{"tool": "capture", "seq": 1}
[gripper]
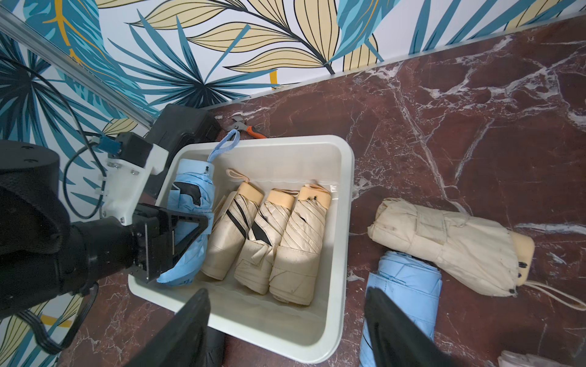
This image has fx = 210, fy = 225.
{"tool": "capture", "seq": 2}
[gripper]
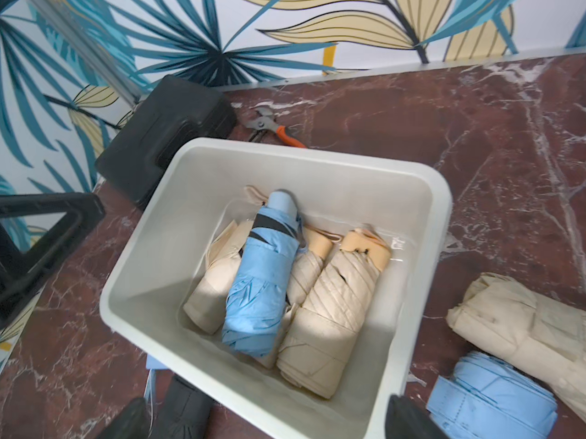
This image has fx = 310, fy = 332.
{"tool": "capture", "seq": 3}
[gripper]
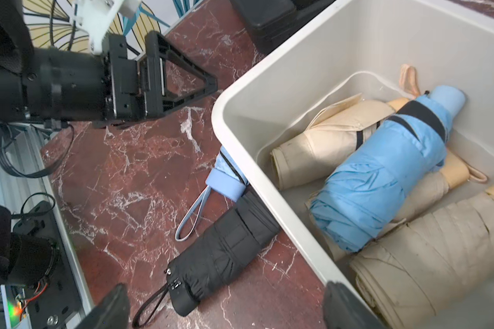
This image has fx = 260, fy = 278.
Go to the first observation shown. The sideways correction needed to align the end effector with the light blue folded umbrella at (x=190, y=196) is fourteen centimetres left.
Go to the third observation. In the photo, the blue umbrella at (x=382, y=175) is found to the right of the gripper.
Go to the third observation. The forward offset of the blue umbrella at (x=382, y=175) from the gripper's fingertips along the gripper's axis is thirteen centimetres.
